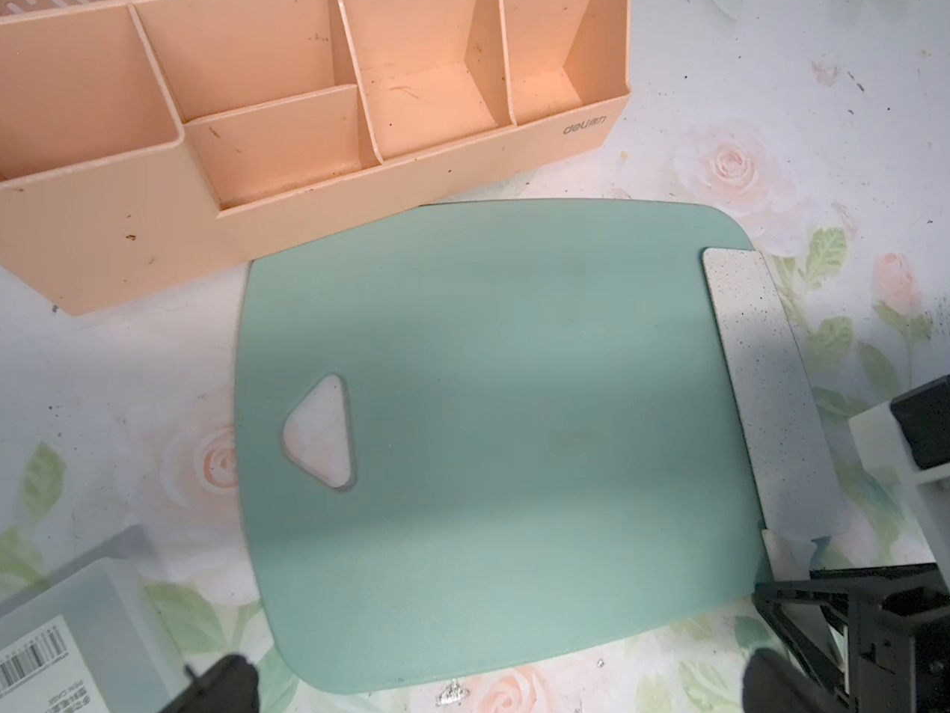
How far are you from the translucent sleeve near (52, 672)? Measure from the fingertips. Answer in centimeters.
21.2 centimeters
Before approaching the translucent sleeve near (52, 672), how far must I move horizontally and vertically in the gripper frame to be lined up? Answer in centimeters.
17.6 centimeters to the left, 10.2 centimeters down
